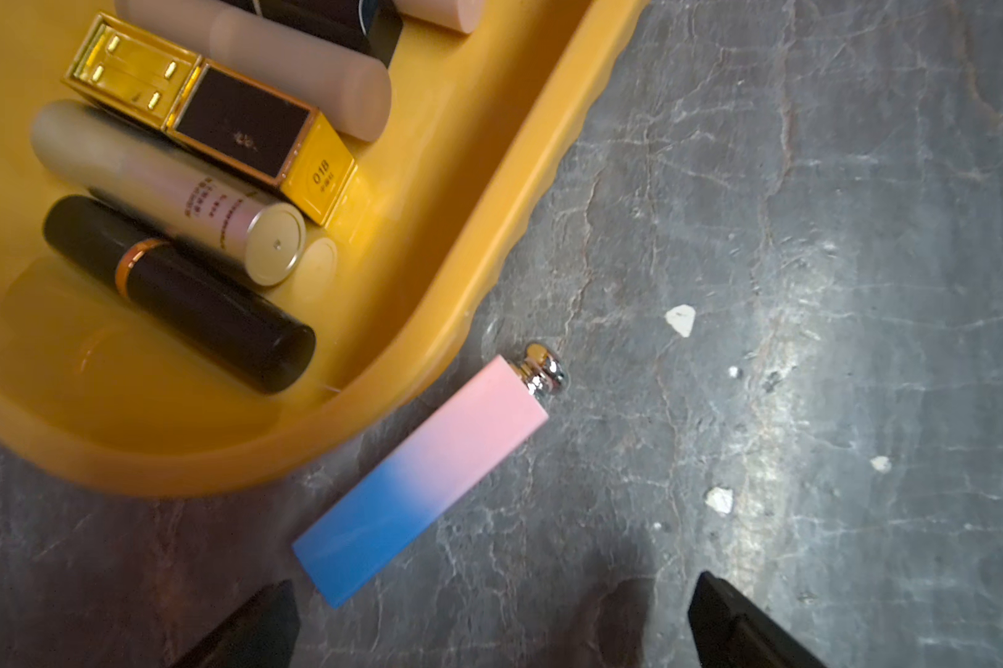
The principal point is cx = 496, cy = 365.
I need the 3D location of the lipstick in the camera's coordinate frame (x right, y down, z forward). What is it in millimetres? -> [-18, 26, 103]
